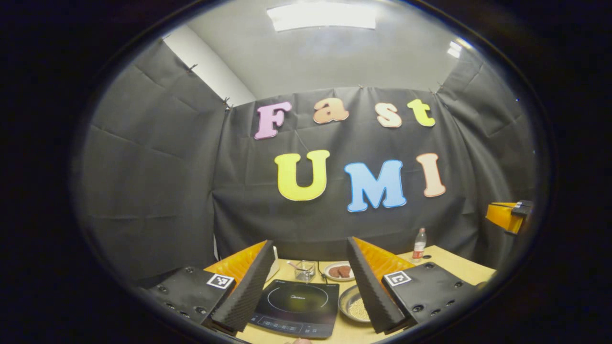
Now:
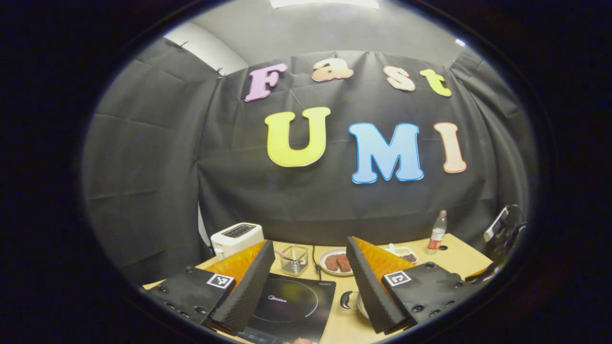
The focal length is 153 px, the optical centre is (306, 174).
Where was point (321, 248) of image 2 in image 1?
[325, 263]
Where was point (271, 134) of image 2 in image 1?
[280, 172]
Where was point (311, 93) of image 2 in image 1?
[313, 135]
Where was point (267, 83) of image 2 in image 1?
[274, 122]
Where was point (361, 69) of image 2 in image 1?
[355, 108]
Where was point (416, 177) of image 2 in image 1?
[399, 204]
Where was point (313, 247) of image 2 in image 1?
[318, 262]
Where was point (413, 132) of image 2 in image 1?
[397, 167]
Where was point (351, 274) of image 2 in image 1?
[351, 278]
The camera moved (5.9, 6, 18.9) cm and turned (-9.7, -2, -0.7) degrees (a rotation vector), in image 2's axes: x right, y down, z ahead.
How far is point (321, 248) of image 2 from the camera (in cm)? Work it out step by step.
In image 1: (325, 263)
Lens distortion: too large to triangulate
Depth ~ 68.3 cm
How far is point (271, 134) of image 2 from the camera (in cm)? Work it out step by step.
In image 1: (280, 172)
Lens distortion: too large to triangulate
Depth ~ 79.2 cm
